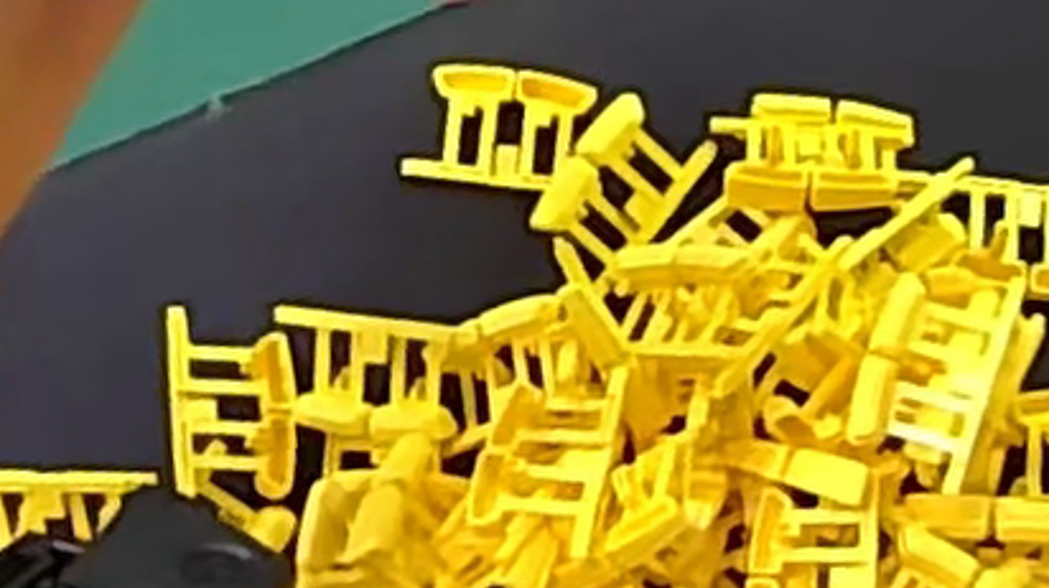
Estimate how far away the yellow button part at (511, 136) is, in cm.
36.6
